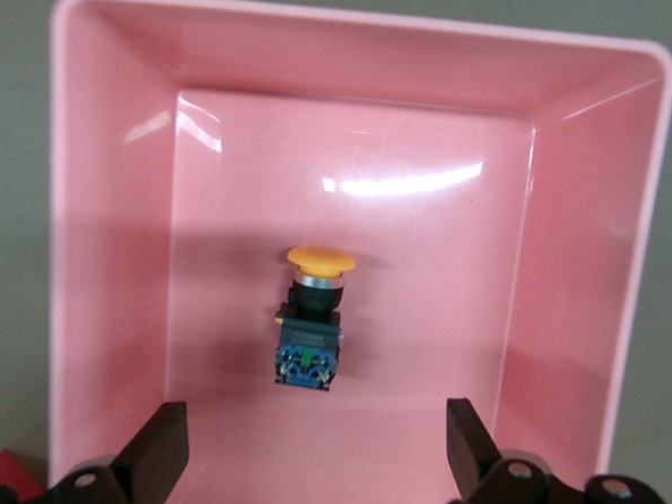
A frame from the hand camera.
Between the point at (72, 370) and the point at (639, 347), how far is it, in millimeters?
327
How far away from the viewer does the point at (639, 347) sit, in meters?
0.28
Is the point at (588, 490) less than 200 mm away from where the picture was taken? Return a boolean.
True
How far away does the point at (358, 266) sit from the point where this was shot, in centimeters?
28
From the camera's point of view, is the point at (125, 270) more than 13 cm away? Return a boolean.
True
